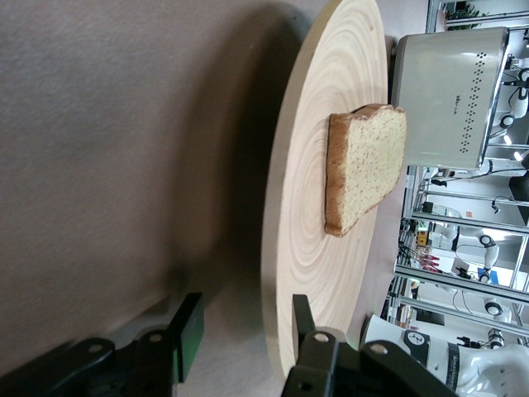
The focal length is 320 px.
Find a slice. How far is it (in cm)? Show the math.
Pixel: (366, 144)
Endpoints: (361, 215), (369, 105)
Apparent size = √((369 − 361)² + (215 − 105)²) = 110 px
Physical size ≈ 11.0 cm
Distance = focal length × physical size ÷ apparent size = 320 × 11.0 ÷ 110 = 32.0 cm
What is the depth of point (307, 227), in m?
0.271
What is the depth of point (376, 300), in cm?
97.4
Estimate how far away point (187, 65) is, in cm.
14.0
